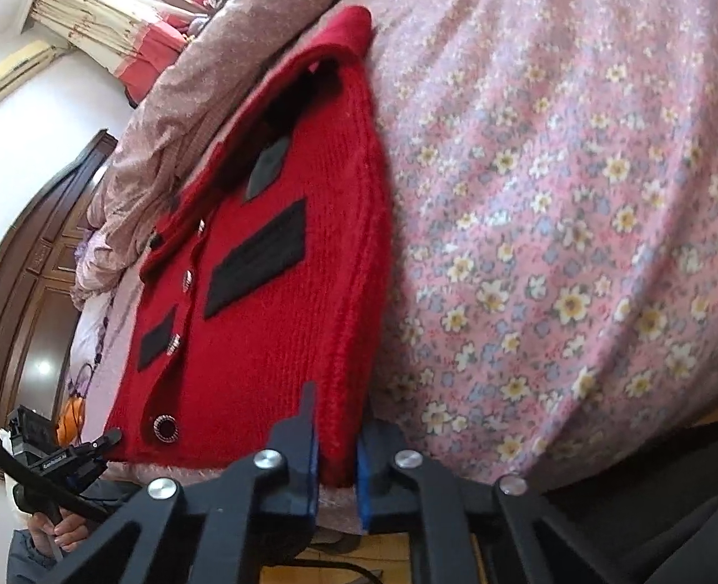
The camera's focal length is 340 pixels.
(1) Depth-wise, the point at x=410, y=104 or the point at x=531, y=365: which comes first? Tell me briefly.
Solution: The point at x=531, y=365, I think.
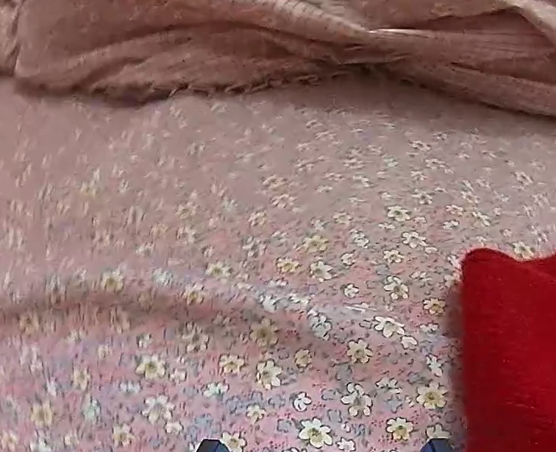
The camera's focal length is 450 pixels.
(2) Depth-wise, the point at x=219, y=420 or the point at x=116, y=42: which comes first? Tell me briefly.
Solution: The point at x=219, y=420, I think.
